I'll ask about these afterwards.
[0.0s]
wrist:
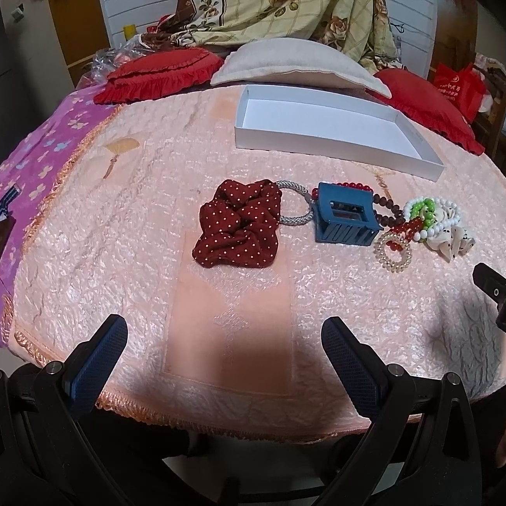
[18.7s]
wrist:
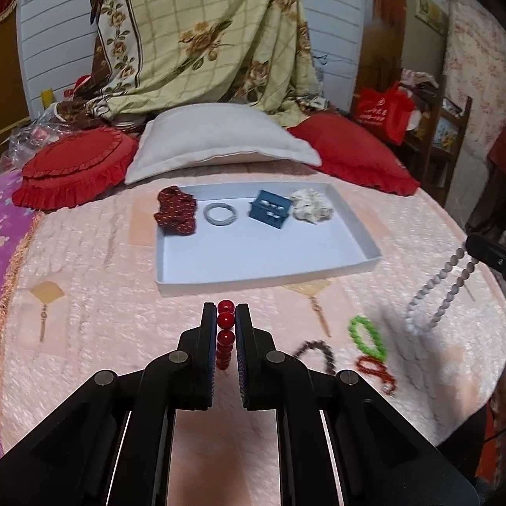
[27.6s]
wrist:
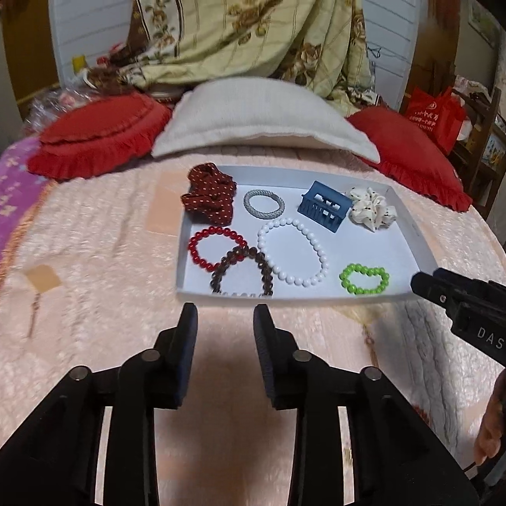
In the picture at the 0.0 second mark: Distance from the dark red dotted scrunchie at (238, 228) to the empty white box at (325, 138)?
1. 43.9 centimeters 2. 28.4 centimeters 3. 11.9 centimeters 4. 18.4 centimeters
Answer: 4
